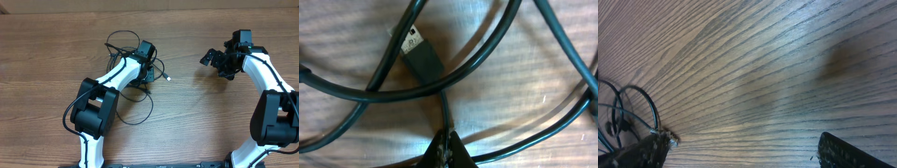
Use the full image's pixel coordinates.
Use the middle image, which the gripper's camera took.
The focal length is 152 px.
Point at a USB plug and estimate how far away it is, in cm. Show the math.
Location: (418, 49)
Edge pixels: (406, 37), (435, 80)
Size in pixels = √((435 - 406)² + (80 - 37)²) = 52 px
True size ≈ 2.6 cm
Distance from the camera = focal length · true size / size in pixels = 152 · 2.6 / 52 = 7.6 cm
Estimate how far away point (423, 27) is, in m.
0.075
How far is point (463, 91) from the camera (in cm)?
8.7
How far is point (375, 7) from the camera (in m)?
0.071
